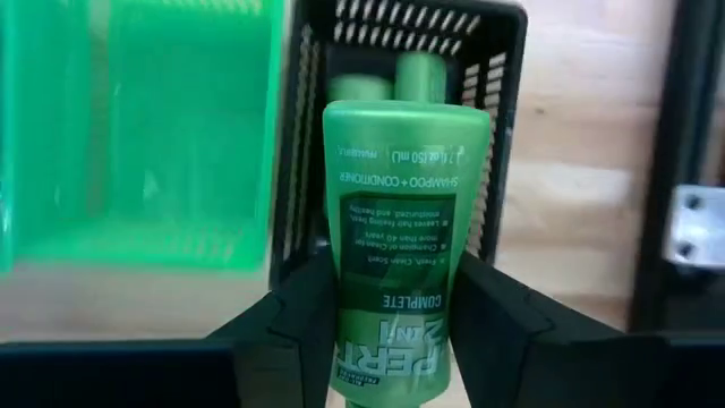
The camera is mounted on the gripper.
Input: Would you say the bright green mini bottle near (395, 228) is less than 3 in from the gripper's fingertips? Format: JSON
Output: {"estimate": true}
